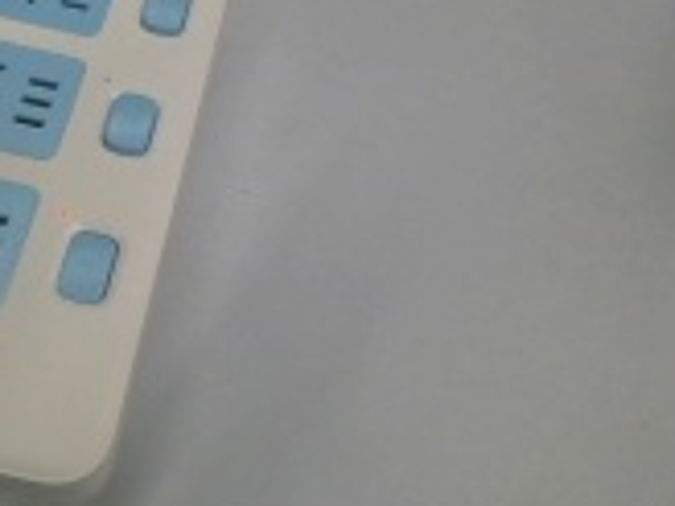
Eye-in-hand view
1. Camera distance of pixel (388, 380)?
0.241 meters
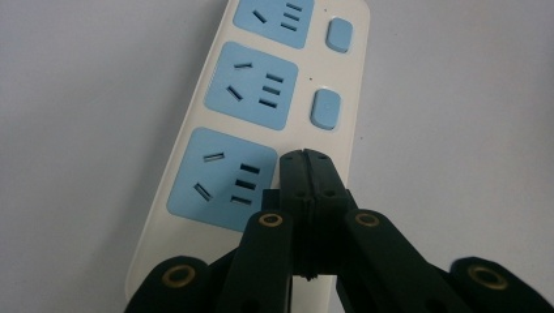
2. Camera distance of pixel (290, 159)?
0.104 meters
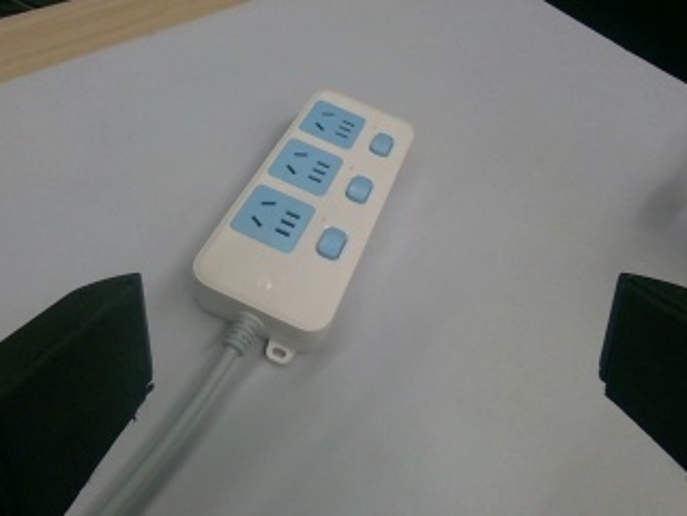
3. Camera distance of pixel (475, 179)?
0.331 meters
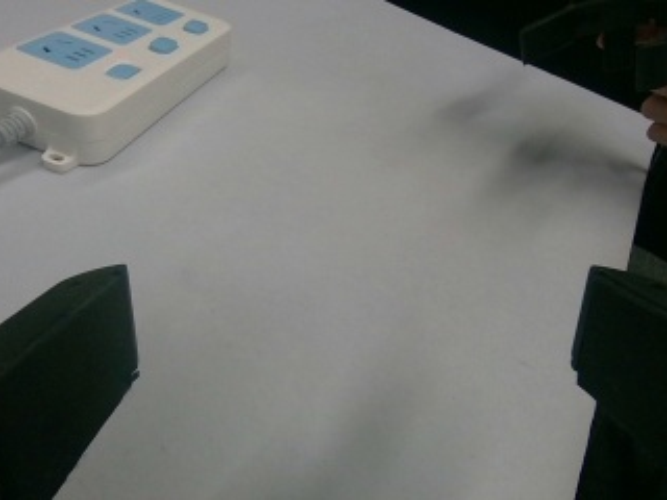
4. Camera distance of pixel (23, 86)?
0.198 meters
